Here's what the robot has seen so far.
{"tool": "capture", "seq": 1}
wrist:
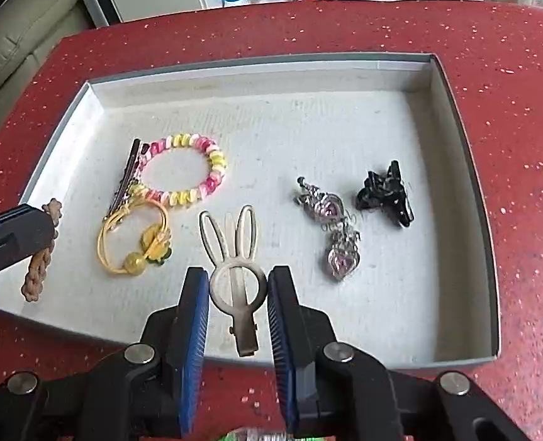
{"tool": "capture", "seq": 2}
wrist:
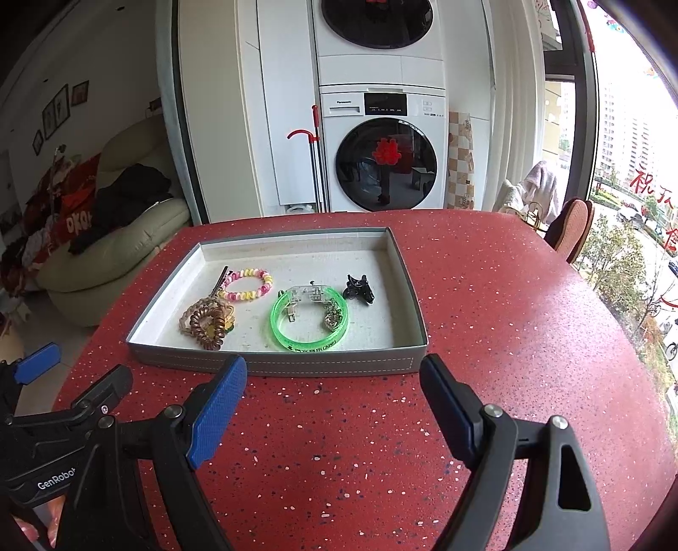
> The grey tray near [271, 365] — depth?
~7.9 inches
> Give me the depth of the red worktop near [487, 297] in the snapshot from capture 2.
~10.7 inches
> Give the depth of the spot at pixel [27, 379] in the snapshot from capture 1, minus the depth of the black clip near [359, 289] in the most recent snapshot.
-8.4 inches
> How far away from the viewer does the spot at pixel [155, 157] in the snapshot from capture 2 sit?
~42.4 inches
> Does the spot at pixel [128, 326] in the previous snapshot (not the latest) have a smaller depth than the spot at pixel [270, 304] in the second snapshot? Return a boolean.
true
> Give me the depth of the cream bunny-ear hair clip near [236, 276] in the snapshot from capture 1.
~5.0 inches
